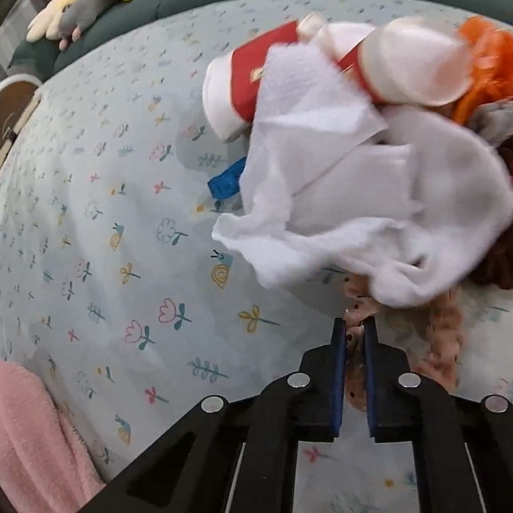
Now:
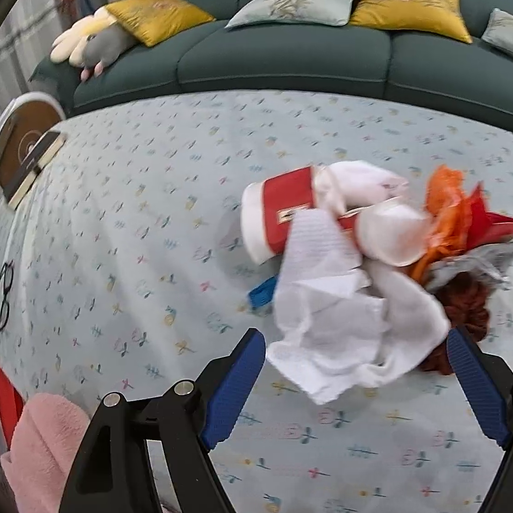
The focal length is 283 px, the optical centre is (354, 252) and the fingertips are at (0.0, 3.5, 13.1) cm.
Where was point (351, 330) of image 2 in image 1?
[360, 205]
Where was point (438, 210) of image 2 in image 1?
[478, 35]
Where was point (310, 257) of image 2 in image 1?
[291, 91]
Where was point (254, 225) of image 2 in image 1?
[219, 92]
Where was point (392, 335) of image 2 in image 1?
[430, 218]
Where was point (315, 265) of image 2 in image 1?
[298, 102]
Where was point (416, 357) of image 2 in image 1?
[472, 251]
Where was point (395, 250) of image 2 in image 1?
[423, 80]
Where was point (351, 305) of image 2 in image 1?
[358, 161]
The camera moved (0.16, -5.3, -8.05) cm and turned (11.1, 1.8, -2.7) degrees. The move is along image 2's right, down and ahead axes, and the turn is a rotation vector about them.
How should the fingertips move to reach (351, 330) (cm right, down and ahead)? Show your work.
Match in image 1: (360, 205)
Lens distortion: small
Corrected for the turn = (360, 205) rotated by (-11.1, -1.8, 2.7) degrees = (352, 260)
Shift in y = 260 - 330 = -70 px
Pixels from centre = 260 - 252 = 8 px
Depth = (focal length * move down - pixels from centre * move ahead) / shift = (283 * (-5.3) - 8 * (-8.05)) / (-70) = (-1499.9 - (-64.4)) / (-70) = -1435.5 / (-70) = 20.5 cm
Right of the camera = (x - centre x) * depth / focal length = (351 - 354) * 20.5 / 283 = -0.2 cm
Down from the camera = (y - centre y) * depth / focal length = (330 - 252) * 20.5 / 283 = 5.7 cm
Offset = (right, down, depth) - fingertips = (-0.2, 5.7, 20.5) - (0.0, 3.5, 13.1) = (-0.2, 2.2, 7.4) cm
Between the fingers? no
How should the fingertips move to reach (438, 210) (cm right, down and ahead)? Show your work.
Match in image 1: (478, 35)
Lens distortion: too large to triangulate
Estimated depth: about 20.4 cm
Right of the camera: about 6.3 cm
Down from the camera: about -3.1 cm
Offset = (right, down, depth) - fingertips = (6.3, -3.1, 20.4) - (0.0, 3.5, 13.1) = (6.3, -6.6, 7.3) cm
Between the fingers? no
